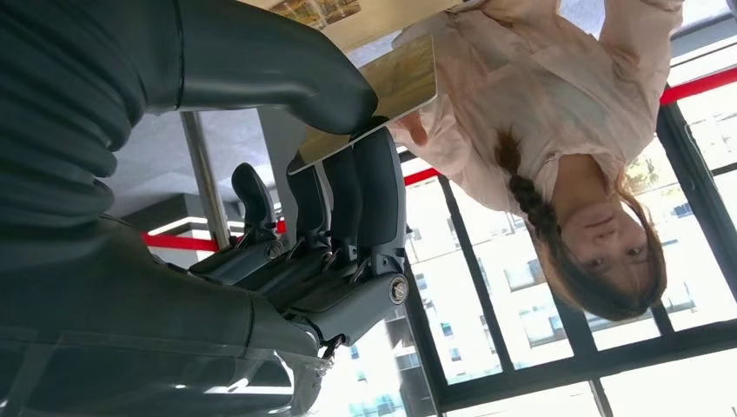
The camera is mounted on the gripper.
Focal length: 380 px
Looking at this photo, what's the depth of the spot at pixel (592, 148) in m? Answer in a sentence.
The distance from the camera to the spot at pixel (592, 148) is 0.69 metres.
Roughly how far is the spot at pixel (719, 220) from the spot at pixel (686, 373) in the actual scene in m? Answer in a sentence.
The segment joining the spot at pixel (719, 220) and the spot at pixel (686, 373) has a length of 1.19 metres.
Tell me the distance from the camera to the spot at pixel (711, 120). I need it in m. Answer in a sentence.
The z-distance from the camera to the spot at pixel (711, 120) is 3.08 metres.
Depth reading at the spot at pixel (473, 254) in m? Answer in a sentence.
Measured from the camera, the spot at pixel (473, 254) is 3.49 metres away.
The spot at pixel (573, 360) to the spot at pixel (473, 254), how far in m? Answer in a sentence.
From the spot at pixel (573, 360) to the spot at pixel (473, 254) it is 1.16 metres.
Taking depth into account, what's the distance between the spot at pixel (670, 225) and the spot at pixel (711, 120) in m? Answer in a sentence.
The direct distance between the spot at pixel (670, 225) and the spot at pixel (711, 120) works out to 0.96 metres.
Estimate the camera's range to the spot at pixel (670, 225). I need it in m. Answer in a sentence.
The spot at pixel (670, 225) lies at roughly 3.01 metres from the camera.
